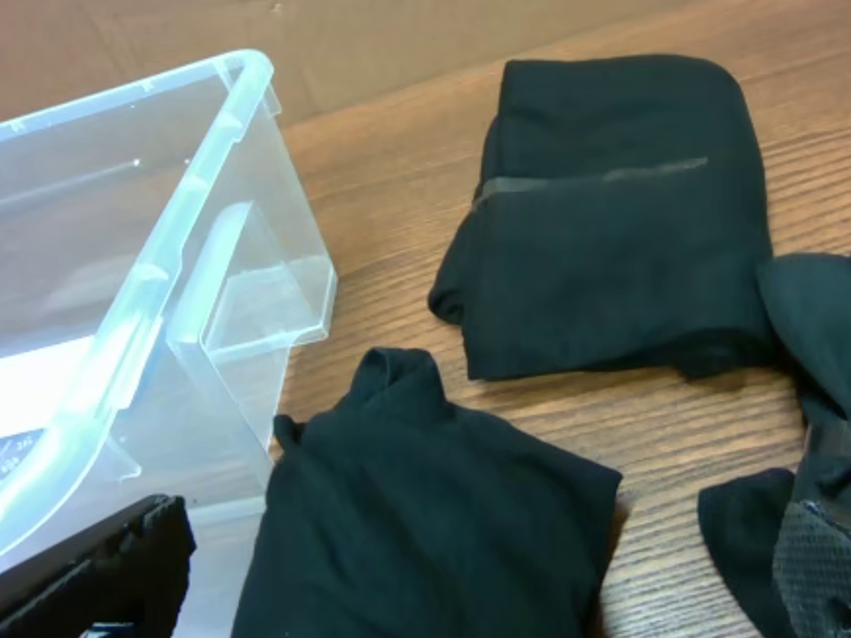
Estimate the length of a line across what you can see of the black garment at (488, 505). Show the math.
True size ≈ 12.5 cm
Opposite edges: (267, 499), (613, 509)
Size in pixels = √((613 - 267)² + (509 - 499)²) = 346 px
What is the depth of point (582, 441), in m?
0.267
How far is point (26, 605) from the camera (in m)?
0.063
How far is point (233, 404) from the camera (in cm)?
24.6
